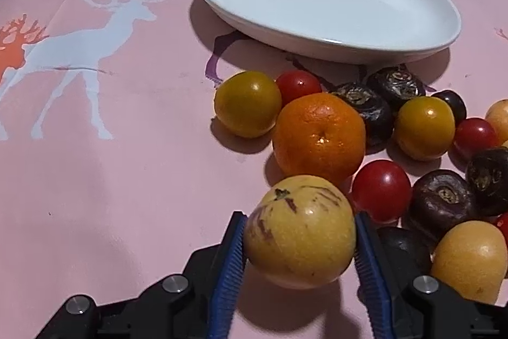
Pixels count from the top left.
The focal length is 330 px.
**Can you confirm whether the yellow purple-streaked fruit at (299, 249) is wider than 3 inches?**
No.

**Compared with the white oval plate at (413, 49), is the bigger orange at (319, 135) further right or left in the photo?**
Left.

**Horizontally in the photo, is the path from the yellow purple-streaked fruit at (299, 249) to the white oval plate at (413, 49) to the right or to the left?**
Right.

**The yellow purple-streaked fruit at (299, 249) is the goal; which way does the bigger orange at (319, 135) move relative to the camera: farther or closer?**
Closer.

